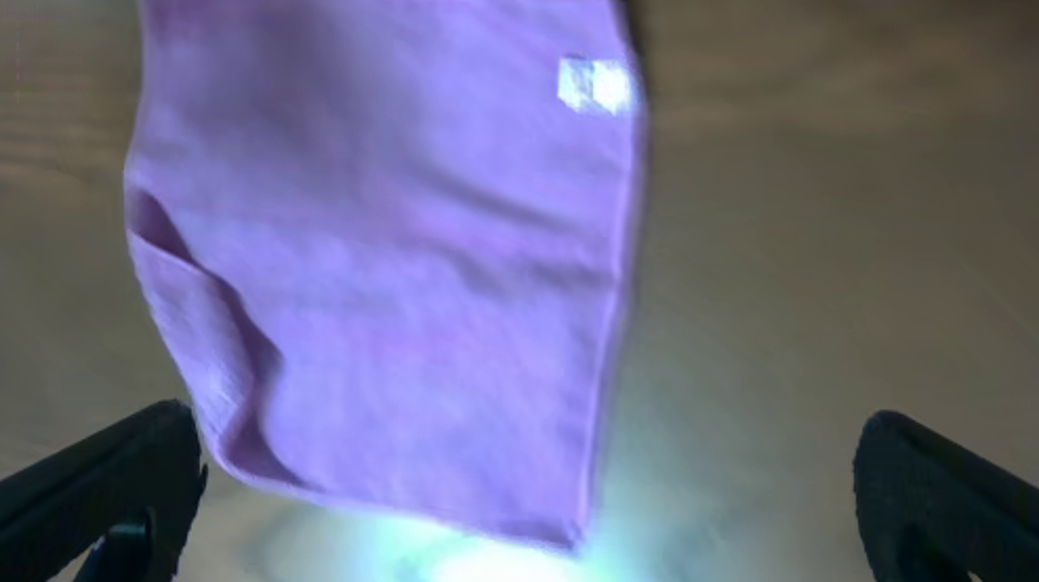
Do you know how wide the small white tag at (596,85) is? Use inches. Around 1.1 inches
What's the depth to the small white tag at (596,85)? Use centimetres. Around 35.2 centimetres
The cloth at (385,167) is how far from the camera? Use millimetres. Around 380 millimetres
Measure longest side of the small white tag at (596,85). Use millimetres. Around 39 millimetres
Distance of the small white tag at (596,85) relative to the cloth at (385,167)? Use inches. Around 4.9 inches
